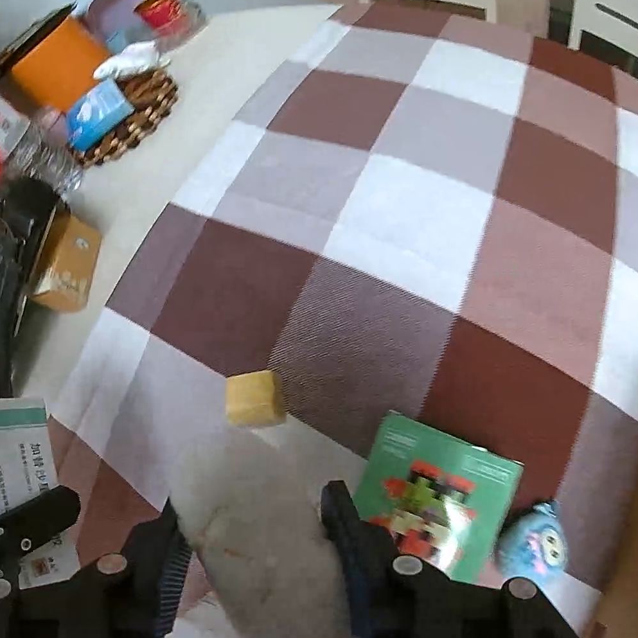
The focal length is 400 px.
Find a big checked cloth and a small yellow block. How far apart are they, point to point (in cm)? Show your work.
Big checked cloth: pixel (428, 249), depth ~ 23.3 cm
Small yellow block: pixel (254, 397), depth ~ 23.2 cm
Offset in the image plane ~ 14.7 cm
Depth offset = 23.3 - 23.2 = 0.1 cm
Total distance = sqrt(offset in the image plane**2 + depth offset**2) = sqrt(14.7**2 + 0.1**2) = 14.7 cm
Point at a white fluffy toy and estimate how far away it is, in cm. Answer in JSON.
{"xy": [266, 558], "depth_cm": 8.9}
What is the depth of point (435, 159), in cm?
24.8
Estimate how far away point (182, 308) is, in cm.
28.8
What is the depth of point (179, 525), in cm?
9.8
